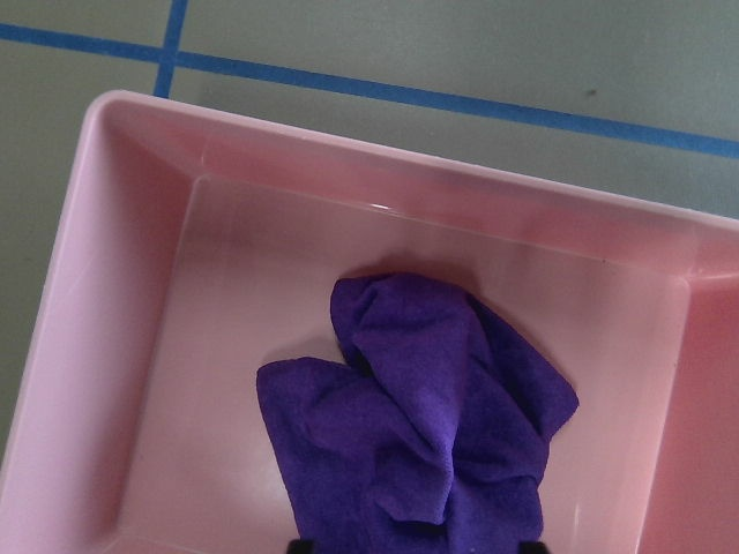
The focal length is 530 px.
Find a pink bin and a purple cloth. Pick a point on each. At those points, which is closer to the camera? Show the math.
Pink bin: at (149, 289), depth ~ 30.5 cm
Purple cloth: at (427, 440), depth ~ 26.4 cm
Compare the depths: 26.4 < 30.5
Closer: purple cloth
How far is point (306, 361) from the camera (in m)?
0.30
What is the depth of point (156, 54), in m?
0.34
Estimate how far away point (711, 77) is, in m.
0.32
